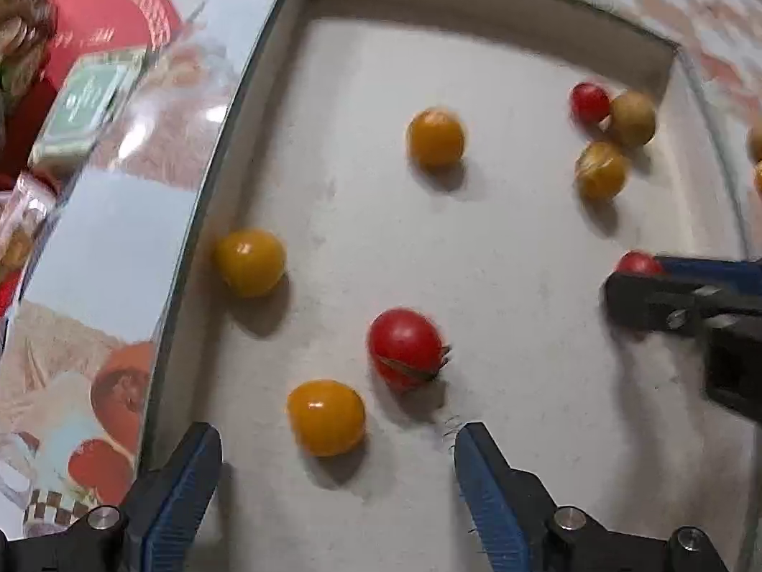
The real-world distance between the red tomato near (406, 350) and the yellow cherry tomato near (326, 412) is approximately 2.7 centimetres.
